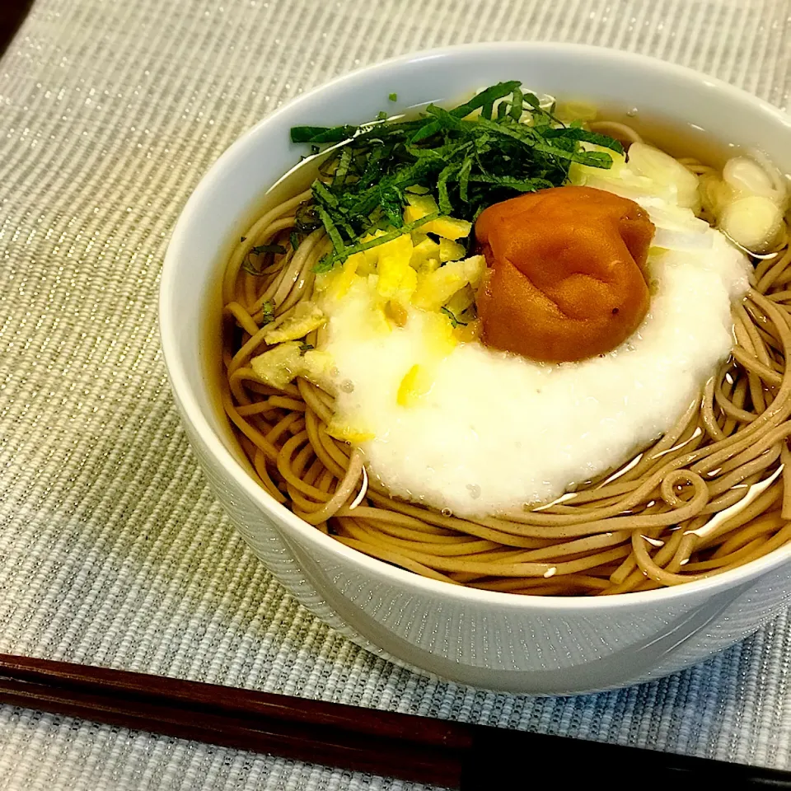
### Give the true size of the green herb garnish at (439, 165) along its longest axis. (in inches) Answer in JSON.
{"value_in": 2.8}

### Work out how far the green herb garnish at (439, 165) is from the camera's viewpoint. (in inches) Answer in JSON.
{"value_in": 11.5}

